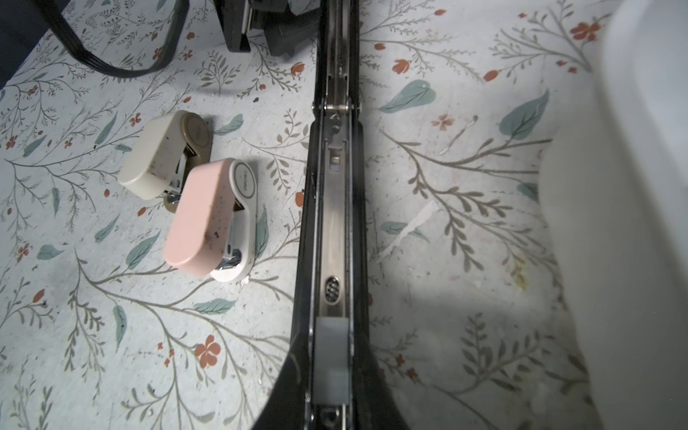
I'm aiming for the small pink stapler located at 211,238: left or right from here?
left
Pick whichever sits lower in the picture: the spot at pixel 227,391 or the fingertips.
the spot at pixel 227,391
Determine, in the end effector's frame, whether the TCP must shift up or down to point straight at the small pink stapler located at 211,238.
up
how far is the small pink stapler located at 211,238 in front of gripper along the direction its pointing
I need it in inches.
1.4 inches
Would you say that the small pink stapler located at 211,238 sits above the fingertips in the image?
yes
